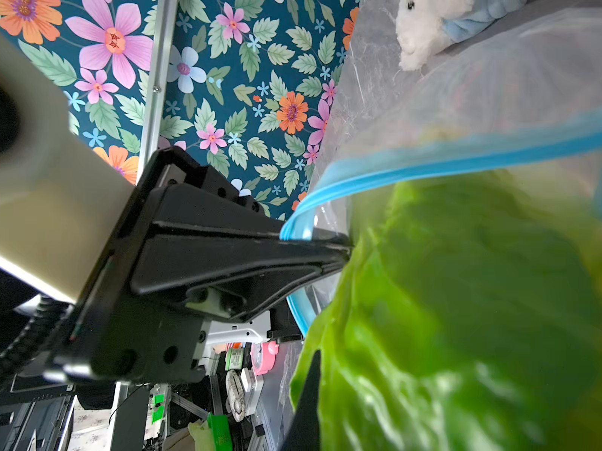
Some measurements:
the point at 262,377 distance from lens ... 33.8 in.
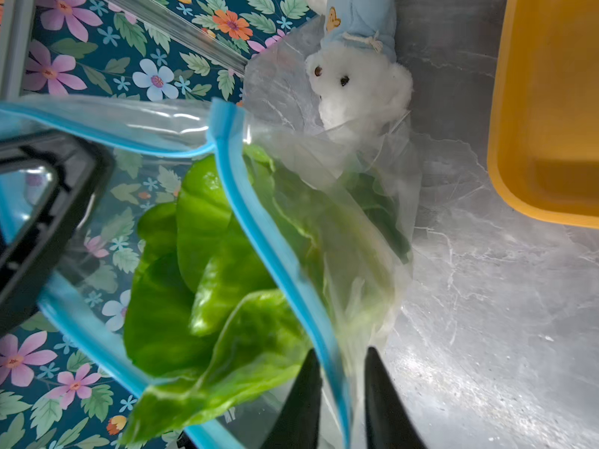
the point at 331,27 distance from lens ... 12.4 in.
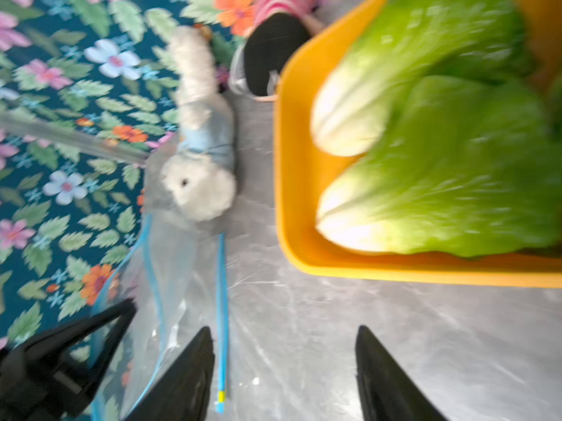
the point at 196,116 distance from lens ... 13.0 in.
